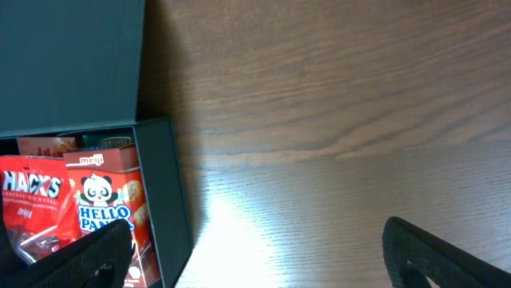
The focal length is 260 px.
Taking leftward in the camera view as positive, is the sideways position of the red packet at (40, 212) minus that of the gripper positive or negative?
Positive
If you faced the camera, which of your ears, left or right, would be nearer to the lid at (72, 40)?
Right
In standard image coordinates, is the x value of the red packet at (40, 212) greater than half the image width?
No
